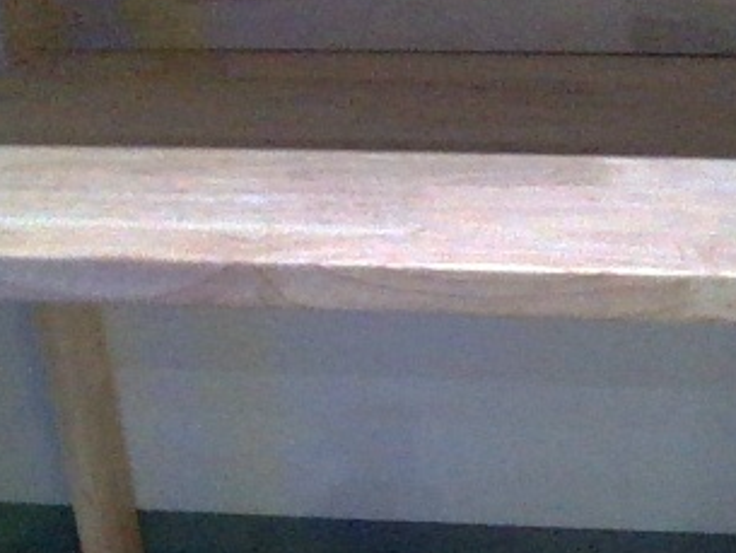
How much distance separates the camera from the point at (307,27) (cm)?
54.9
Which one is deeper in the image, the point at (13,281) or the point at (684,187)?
point at (684,187)
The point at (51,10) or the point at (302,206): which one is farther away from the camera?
point at (51,10)
